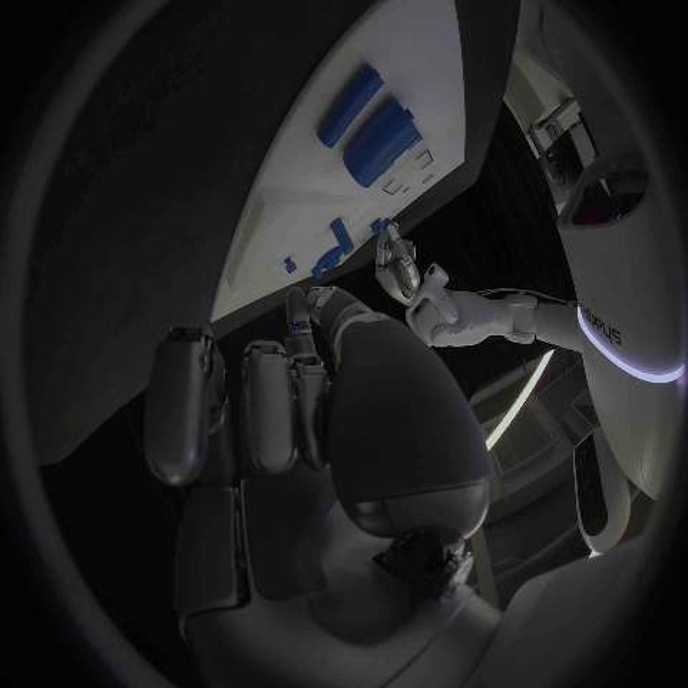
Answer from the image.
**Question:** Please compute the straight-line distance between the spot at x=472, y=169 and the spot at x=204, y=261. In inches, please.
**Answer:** That's roughly 24.0 in.

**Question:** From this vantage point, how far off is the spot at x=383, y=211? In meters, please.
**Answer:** 0.317 m or so.

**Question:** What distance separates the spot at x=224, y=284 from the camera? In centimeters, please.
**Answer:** Maybe 19.1 cm.

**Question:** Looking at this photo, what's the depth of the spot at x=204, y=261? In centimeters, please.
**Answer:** Approximately 14.3 cm.

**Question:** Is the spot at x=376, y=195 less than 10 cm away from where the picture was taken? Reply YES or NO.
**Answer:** NO.

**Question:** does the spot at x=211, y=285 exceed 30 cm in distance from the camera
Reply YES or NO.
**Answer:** NO.

